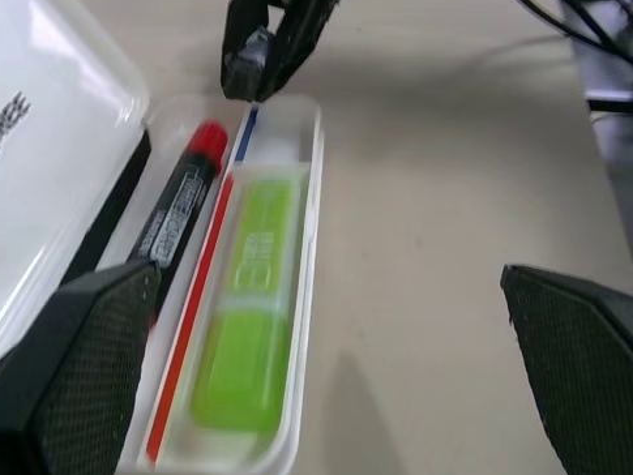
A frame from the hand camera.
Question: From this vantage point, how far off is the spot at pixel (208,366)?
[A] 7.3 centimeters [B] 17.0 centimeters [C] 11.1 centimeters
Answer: B

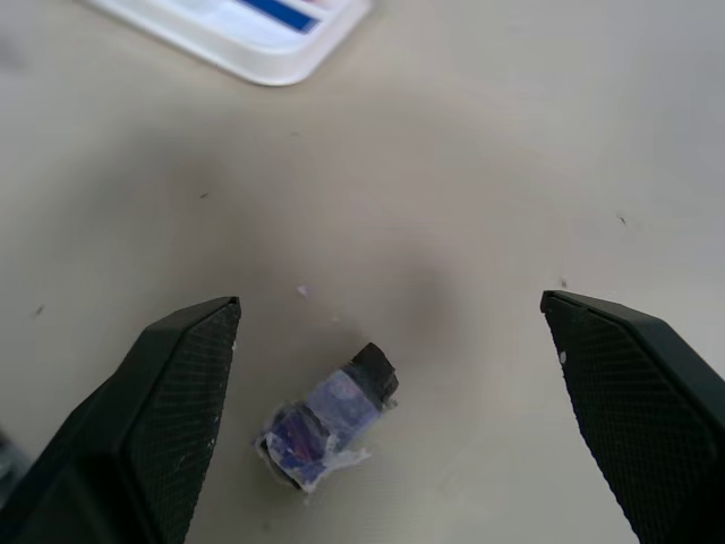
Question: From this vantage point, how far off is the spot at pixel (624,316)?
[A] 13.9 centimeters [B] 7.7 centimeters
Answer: B

